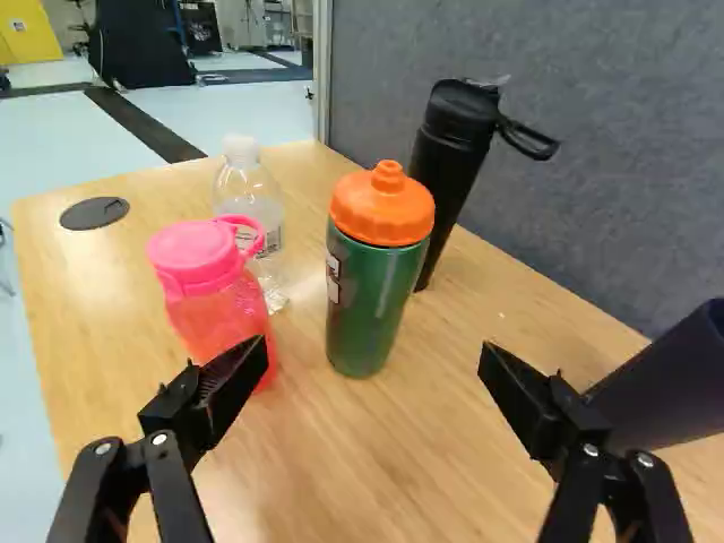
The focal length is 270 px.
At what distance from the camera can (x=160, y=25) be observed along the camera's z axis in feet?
9.74

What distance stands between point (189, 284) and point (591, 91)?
0.50 m

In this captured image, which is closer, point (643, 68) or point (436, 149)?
point (436, 149)

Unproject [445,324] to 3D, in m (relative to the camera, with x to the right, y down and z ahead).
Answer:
(0.098, 0.056, 0.361)

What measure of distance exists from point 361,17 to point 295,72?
502.6cm

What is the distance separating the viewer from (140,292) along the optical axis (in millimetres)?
332

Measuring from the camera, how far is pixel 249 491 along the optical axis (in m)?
0.22

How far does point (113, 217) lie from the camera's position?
1.363 feet

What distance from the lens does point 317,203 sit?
20.58 inches

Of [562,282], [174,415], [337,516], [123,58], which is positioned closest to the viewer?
[174,415]

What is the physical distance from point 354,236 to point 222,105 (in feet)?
12.35

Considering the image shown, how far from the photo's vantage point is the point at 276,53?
17.554 feet

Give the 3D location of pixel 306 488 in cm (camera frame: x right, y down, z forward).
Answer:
(-5.5, 17.1, 22.2)

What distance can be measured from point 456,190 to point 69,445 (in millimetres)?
420

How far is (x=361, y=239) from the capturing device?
163mm

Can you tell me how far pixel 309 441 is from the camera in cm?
24.6

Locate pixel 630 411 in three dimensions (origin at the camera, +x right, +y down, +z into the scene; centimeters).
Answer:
(23.4, 11.7, 23.8)

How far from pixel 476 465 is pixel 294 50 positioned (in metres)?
7.79

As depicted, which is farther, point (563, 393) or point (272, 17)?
point (272, 17)

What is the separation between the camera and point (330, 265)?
19.3 cm

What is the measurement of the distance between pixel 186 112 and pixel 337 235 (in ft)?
11.56

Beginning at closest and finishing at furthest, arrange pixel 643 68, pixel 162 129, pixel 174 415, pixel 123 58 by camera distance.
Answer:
pixel 174 415 < pixel 643 68 < pixel 162 129 < pixel 123 58

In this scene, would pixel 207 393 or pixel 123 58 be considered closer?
pixel 207 393
